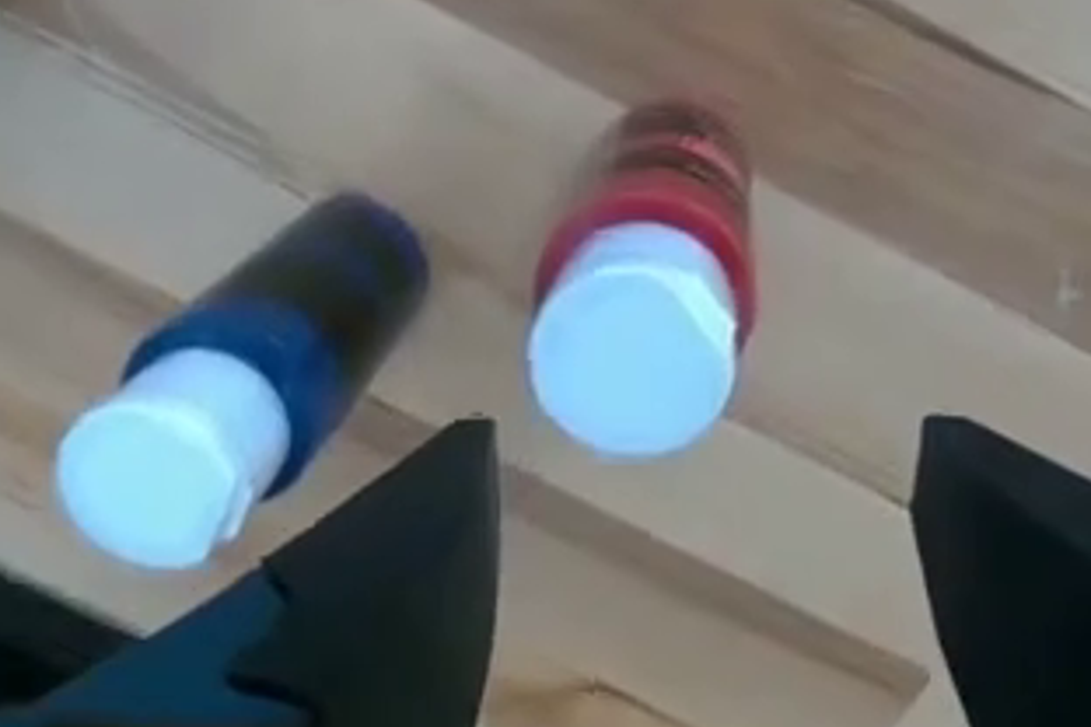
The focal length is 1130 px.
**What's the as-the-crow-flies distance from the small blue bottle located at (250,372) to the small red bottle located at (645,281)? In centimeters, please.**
7.0

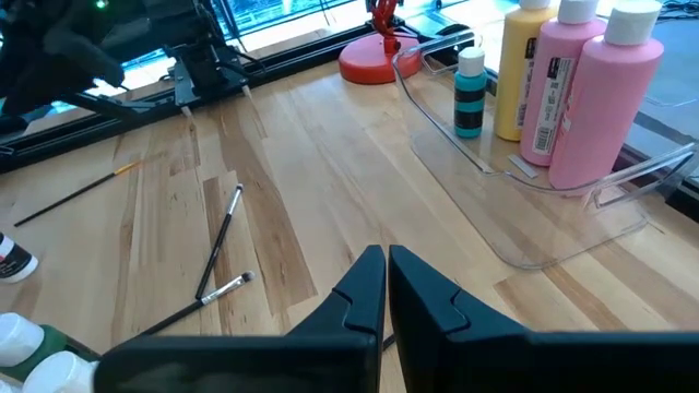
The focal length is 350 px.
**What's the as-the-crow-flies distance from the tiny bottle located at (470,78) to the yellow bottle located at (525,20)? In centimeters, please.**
7.5

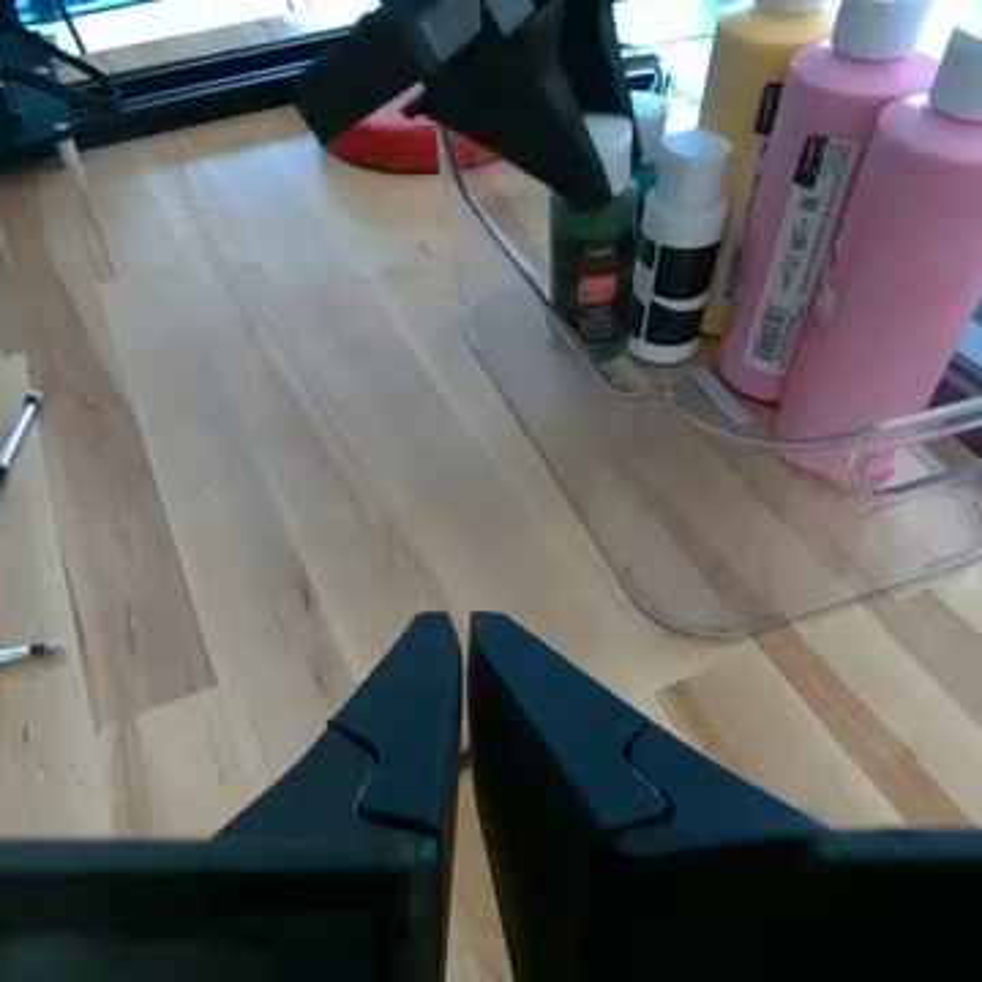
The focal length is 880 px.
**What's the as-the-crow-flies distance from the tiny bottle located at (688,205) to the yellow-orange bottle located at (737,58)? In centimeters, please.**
5.7

